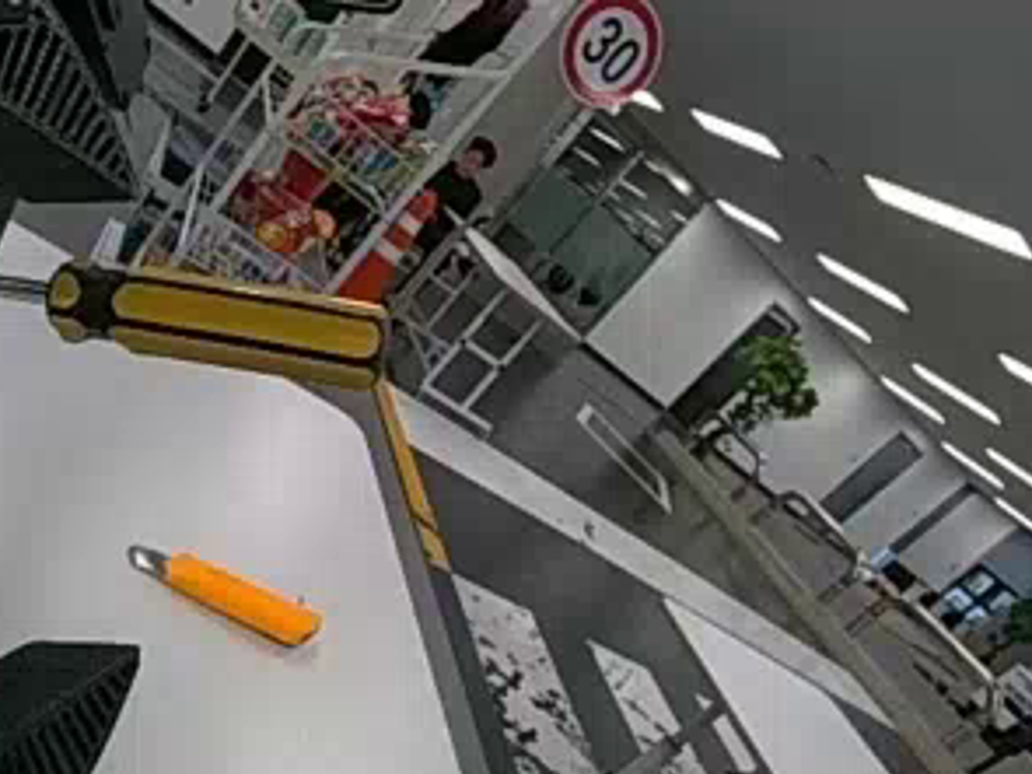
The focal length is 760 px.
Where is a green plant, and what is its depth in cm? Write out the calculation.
Location: (778, 394)
Edge pixels: (754, 337), (776, 419)
Size in the image = √((776 − 754)² + (419 − 337)²) = 85 px
True size ≈ 83.1 cm
Distance = focal length × true size ÷ size in the image = 760 × 83.1 ÷ 85 = 743.0 cm
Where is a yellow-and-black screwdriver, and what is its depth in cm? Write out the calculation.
Location: (309, 337)
Edge pixels: (134, 352), (147, 273)
Size in the image = √((147 − 134)² + (352 − 273)²) = 80 px
True size ≈ 1.8 cm
Distance = focal length × true size ÷ size in the image = 760 × 1.8 ÷ 80 = 17.1 cm
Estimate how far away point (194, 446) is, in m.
0.694
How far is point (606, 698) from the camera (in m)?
2.643
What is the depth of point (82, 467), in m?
0.570
